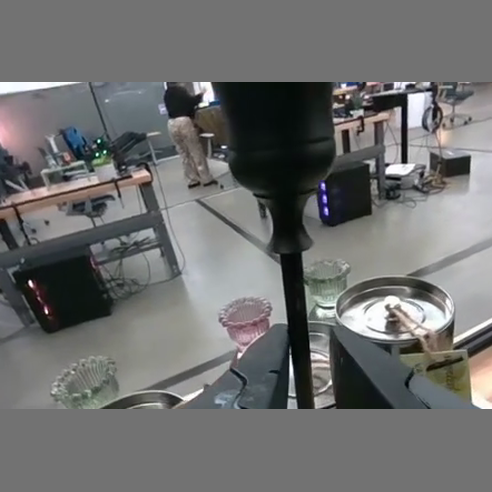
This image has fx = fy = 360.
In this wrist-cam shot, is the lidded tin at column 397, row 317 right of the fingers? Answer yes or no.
yes
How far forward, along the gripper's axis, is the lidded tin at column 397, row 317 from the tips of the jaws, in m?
0.117
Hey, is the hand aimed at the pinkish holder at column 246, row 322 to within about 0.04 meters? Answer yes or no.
no
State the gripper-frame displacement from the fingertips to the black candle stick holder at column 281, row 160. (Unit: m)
0.009 left / 0.054 up / 0.009 back
